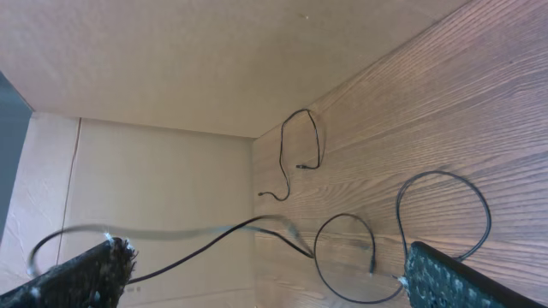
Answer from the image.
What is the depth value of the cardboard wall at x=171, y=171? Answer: Roughly 103.5cm from the viewpoint.
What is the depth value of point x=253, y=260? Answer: Roughly 113.4cm from the viewpoint.
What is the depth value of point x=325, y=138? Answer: Roughly 76.3cm from the viewpoint.
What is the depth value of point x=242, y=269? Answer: Roughly 110.6cm from the viewpoint.
